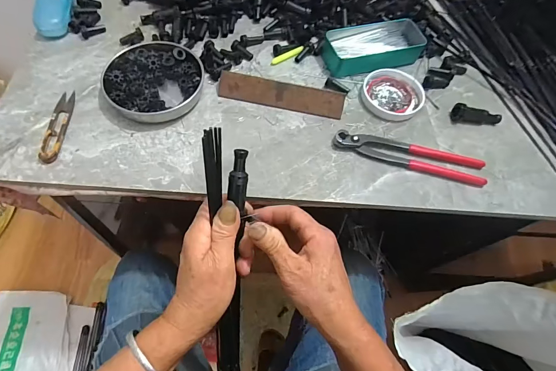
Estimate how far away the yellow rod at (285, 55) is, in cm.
51.8
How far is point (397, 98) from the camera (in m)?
0.48
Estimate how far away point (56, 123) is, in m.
0.43
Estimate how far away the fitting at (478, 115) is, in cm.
46.7
